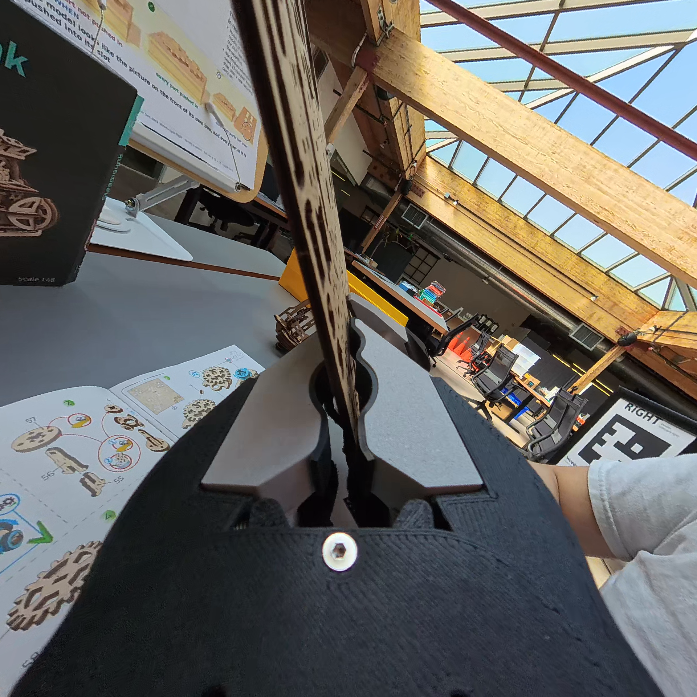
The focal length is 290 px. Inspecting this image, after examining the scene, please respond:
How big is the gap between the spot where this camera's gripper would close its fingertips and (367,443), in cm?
8.8

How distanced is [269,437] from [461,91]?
203.90 inches

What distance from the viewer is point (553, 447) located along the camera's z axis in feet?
7.557

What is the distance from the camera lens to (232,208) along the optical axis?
256.1 cm

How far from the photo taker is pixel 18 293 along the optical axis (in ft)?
0.729

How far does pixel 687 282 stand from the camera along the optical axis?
10.981 ft

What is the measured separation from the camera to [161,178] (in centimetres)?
398.4

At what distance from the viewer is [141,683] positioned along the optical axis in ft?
0.124

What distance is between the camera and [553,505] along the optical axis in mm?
60

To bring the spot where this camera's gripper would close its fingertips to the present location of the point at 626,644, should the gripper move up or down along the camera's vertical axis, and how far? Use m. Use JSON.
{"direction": "down", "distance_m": 0.058}

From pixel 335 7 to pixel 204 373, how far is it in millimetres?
6026

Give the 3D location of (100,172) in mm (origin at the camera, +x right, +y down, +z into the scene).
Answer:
(-187, -132, 220)

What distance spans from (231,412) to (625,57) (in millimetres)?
6673

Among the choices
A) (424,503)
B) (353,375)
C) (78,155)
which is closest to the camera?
(424,503)

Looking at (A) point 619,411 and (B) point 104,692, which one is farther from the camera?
(A) point 619,411

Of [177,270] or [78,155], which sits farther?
[177,270]

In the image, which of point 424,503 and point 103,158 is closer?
point 424,503

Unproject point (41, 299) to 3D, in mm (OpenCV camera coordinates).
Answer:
(-243, -39, 231)

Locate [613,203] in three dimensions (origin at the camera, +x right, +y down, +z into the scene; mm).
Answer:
(3107, -1702, 3431)

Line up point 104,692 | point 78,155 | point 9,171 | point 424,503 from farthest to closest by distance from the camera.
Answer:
point 78,155 → point 9,171 → point 424,503 → point 104,692

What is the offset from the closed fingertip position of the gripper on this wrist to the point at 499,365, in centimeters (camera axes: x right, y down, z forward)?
(197.3, 23.9, 366.2)

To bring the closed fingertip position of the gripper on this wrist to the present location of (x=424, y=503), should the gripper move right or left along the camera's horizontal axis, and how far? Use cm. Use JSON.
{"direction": "right", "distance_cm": 1.6}

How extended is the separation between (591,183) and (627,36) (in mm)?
2288

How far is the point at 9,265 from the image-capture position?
214 millimetres

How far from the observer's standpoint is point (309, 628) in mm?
42

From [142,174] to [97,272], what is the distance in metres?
4.773

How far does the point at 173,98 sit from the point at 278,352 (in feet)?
1.008
